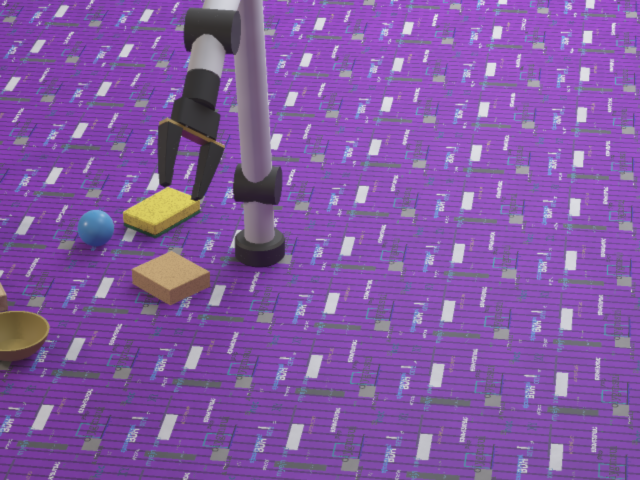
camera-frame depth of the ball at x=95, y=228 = 302 cm
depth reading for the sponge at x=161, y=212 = 310 cm
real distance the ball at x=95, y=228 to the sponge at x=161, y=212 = 12 cm
